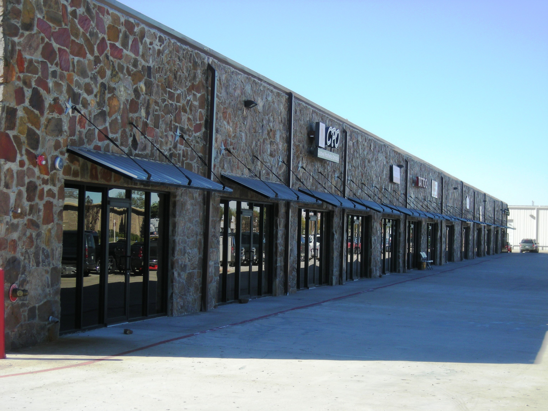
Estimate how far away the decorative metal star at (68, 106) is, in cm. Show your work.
Edge pixels: (69, 98), (68, 114)
Physical span ≈ 24.8 cm
Span in the image = √((69 − 68)² + (114 − 98)²) = 16 px
Focal length ≈ 1070 px
Depth = focal length × physical span / span in the image = 1070 × 24.8 / 16 = 1658.5 cm
